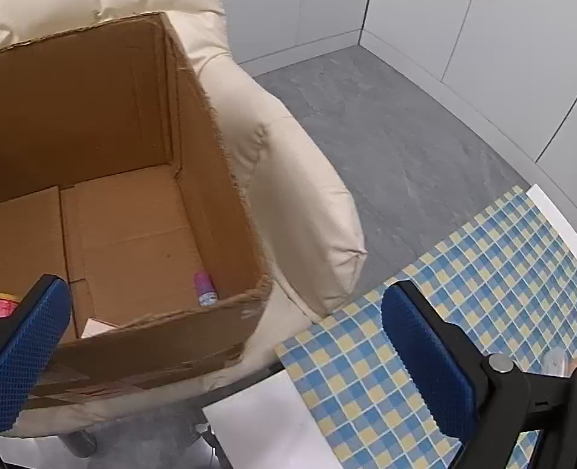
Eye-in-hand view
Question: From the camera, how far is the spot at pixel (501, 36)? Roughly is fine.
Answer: 0.95 m

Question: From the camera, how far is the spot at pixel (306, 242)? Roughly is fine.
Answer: 0.36 m

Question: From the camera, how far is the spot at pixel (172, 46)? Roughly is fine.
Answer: 0.28 m

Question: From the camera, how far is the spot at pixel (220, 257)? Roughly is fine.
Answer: 0.34 m

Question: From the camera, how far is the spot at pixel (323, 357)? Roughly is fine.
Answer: 0.33 m

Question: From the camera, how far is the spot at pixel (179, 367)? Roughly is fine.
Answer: 0.27 m

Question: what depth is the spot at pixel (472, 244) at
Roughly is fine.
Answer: 0.42 m

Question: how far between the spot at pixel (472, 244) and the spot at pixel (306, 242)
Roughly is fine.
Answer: 0.22 m

